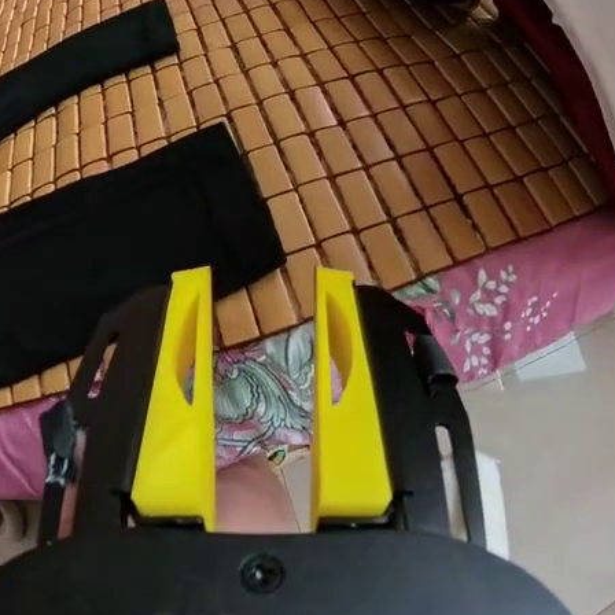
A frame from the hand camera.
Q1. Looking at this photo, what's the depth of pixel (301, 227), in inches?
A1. Its depth is about 10.3 in.

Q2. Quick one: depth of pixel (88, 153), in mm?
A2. Roughly 285 mm from the viewpoint.

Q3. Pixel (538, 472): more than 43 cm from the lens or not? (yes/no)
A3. Yes.

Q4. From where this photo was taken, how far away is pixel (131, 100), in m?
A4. It's about 0.302 m away.

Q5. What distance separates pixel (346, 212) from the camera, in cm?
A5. Maybe 26.5 cm.

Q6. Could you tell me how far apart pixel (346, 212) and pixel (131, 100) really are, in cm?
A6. Just about 23.4 cm.

